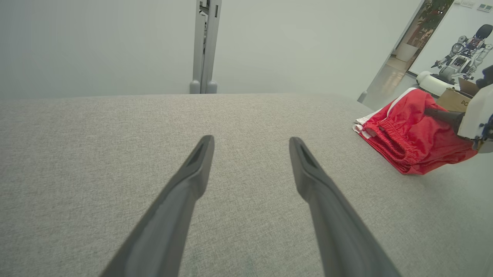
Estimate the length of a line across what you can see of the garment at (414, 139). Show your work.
Actual size ≈ 14.7 cm
Edge pixels: (388, 104), (436, 168)
Apparent size = √((436 − 388)² + (168 − 104)²) = 80 px
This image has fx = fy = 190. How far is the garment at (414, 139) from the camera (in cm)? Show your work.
Depth = focal length × actual size ÷ apparent size = 190 × 14.7 ÷ 80 = 34.9 cm
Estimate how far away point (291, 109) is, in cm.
41.9
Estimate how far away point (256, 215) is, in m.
0.201
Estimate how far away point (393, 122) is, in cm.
37.7
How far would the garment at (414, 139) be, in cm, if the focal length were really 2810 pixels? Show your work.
Depth = focal length × actual size ÷ apparent size = 2810 × 14.7 ÷ 80 = 516.3 cm
